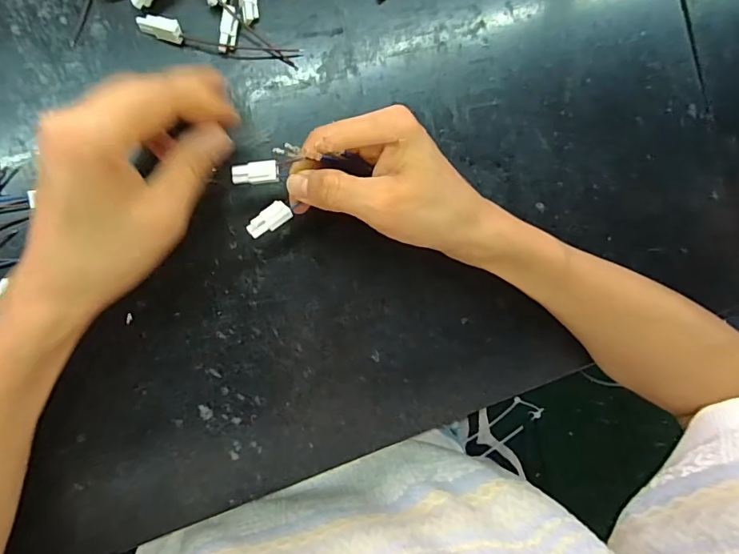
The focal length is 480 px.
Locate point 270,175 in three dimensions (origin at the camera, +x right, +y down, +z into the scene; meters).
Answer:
(-0.054, -0.055, 0.261)

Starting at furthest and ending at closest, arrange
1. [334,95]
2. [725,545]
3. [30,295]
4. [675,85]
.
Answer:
[675,85] > [334,95] > [725,545] > [30,295]

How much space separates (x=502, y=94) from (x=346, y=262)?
15.4 cm

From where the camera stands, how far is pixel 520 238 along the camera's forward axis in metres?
0.27

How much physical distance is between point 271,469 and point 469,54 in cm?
30.4

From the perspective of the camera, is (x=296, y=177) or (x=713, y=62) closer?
(x=296, y=177)

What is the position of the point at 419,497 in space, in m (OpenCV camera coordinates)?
(0.033, 0.143, 0.313)

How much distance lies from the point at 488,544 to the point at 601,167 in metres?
0.26

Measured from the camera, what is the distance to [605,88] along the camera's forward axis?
332 mm

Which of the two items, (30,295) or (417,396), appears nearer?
(30,295)

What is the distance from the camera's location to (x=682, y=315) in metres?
0.29

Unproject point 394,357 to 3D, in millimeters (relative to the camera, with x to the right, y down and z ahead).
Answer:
(17, 54, 323)

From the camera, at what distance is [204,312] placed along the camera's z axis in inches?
11.98

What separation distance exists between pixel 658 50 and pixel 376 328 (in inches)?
10.89

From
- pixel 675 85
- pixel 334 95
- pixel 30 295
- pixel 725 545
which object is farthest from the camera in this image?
pixel 675 85

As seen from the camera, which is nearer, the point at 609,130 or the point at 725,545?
the point at 725,545

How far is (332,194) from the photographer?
24.4cm

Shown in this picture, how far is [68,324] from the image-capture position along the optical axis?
22.2 centimetres

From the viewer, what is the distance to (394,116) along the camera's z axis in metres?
0.24

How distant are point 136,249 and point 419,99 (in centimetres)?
19.7

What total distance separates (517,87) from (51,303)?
0.30 meters

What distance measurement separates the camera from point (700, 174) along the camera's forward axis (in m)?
0.35

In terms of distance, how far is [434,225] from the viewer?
25.2cm
